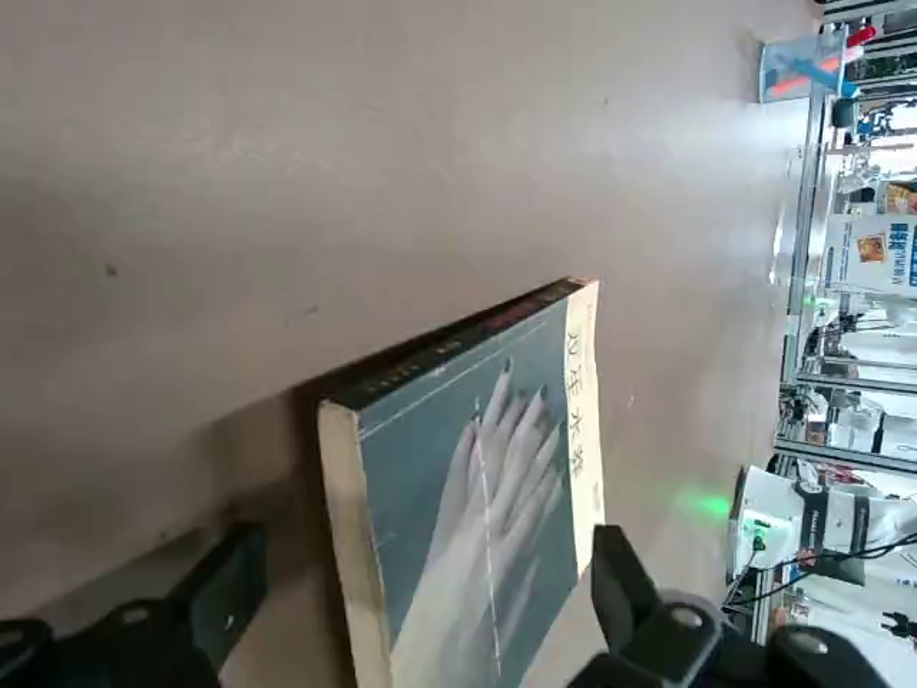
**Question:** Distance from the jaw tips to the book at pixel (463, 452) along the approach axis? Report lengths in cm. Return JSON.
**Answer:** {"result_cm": 4}

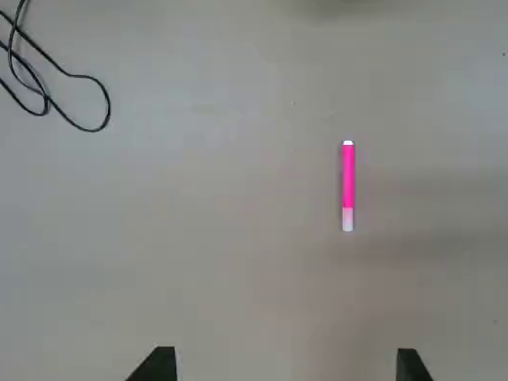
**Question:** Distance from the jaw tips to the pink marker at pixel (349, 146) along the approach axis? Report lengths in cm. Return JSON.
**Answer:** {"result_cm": 40}

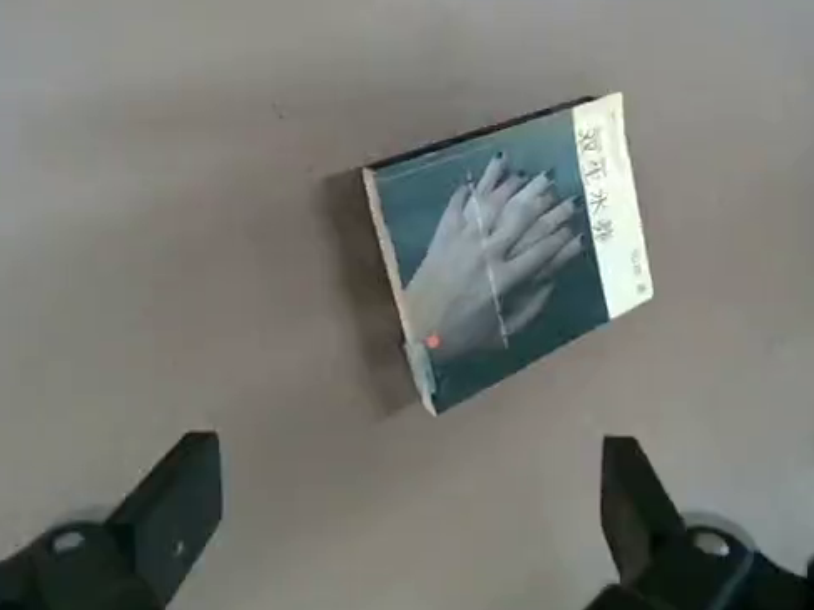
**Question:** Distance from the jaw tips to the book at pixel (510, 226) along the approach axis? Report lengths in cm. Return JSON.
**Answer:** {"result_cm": 29}

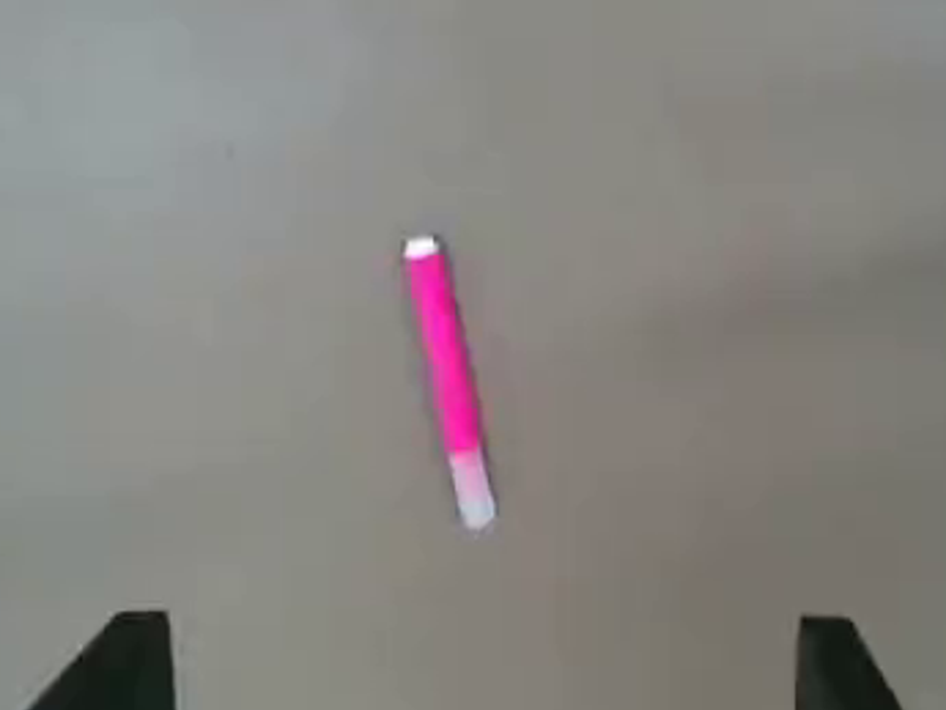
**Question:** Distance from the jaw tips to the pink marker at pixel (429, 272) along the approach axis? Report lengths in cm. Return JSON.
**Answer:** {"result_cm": 31}

